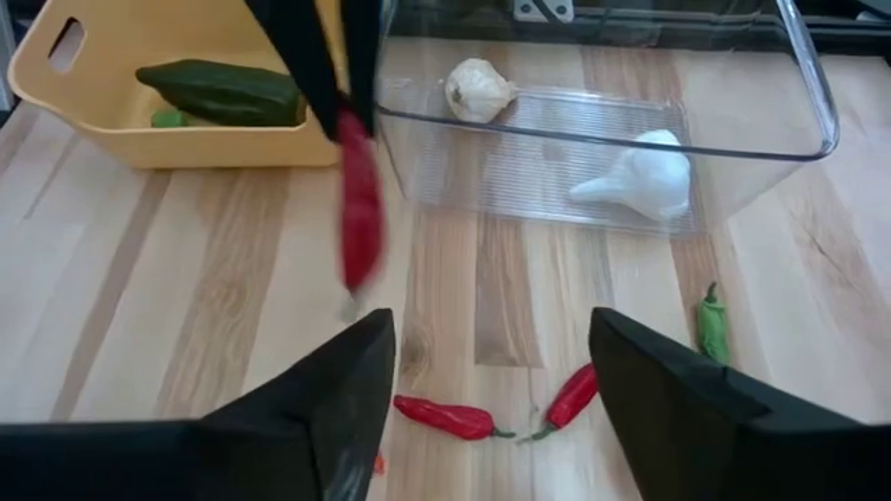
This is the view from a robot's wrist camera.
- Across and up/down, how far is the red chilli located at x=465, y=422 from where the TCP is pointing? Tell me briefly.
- Just 0 centimeters left and 11 centimeters down.
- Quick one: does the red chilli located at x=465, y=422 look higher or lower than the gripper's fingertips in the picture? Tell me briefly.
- The red chilli located at x=465, y=422 is lower in the picture.
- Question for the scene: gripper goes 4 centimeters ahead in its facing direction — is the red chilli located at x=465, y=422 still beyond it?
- yes
